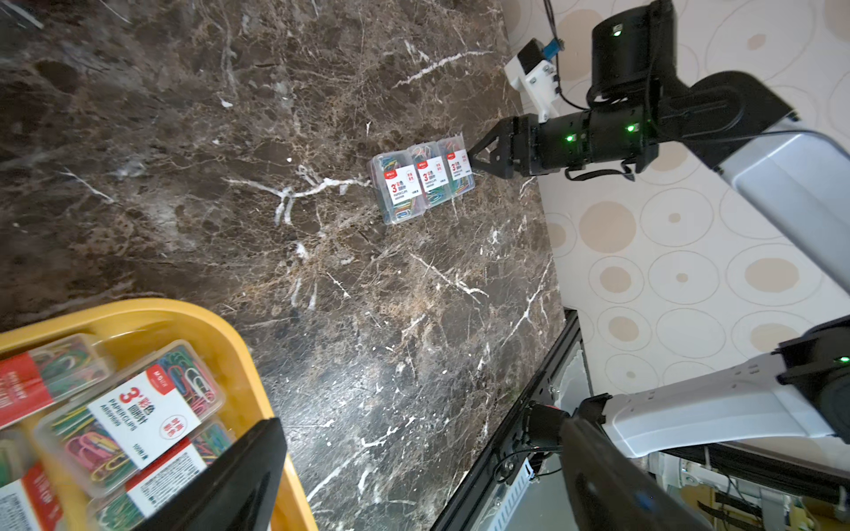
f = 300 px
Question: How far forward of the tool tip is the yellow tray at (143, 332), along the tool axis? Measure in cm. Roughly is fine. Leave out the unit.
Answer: 9

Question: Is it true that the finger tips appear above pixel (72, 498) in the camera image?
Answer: yes

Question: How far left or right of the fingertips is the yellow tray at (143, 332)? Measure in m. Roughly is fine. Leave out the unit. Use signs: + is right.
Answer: -0.18

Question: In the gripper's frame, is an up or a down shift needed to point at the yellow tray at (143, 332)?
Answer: down

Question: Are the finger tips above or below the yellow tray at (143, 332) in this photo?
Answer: below

